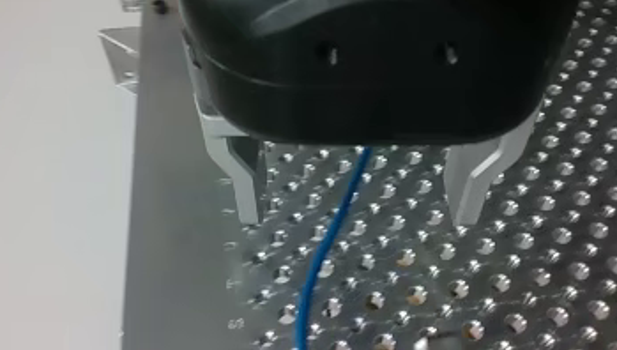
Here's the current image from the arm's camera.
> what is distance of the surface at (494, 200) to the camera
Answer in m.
Roughly 0.279 m
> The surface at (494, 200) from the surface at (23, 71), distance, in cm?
Roughly 31.5 cm
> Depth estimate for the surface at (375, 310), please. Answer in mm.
Roughly 243 mm
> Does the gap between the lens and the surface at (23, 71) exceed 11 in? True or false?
True
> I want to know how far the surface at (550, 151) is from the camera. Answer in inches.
Roughly 11.8 in
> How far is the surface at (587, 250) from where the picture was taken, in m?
Roughly 0.265 m
